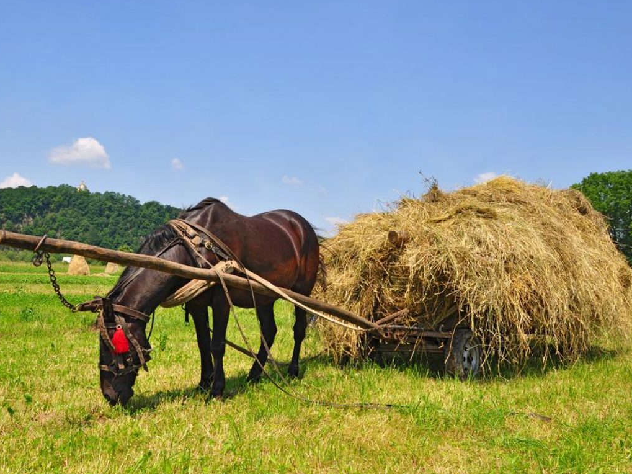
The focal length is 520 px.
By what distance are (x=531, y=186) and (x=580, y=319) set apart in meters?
2.35

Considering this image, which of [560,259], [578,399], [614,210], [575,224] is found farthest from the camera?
[614,210]

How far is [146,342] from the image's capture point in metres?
4.43

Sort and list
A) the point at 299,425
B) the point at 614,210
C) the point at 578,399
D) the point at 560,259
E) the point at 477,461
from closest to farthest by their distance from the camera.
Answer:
the point at 477,461, the point at 299,425, the point at 578,399, the point at 560,259, the point at 614,210

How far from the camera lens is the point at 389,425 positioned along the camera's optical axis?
426cm

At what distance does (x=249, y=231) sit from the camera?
552 centimetres

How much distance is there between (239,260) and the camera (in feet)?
17.3

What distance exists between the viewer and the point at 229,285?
15.8 ft

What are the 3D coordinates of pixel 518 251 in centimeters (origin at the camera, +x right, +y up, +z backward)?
(221, -16, -576)

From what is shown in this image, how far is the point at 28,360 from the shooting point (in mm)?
6667

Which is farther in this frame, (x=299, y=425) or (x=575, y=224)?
(x=575, y=224)

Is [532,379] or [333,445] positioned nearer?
[333,445]

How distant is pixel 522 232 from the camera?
19.7 ft

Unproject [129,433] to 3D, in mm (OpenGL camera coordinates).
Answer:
(-1396, -1477, -3810)

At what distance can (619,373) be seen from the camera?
6627mm

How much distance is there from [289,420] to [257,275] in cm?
162

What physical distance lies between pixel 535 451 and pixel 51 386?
15.5 ft

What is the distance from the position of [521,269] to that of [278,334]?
19.1ft

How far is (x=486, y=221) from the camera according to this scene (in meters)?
6.04

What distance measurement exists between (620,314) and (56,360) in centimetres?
769

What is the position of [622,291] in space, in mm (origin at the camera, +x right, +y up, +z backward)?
(4495, -809, -7793)

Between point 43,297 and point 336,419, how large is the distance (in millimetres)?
15856

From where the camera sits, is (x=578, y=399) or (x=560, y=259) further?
(x=560, y=259)
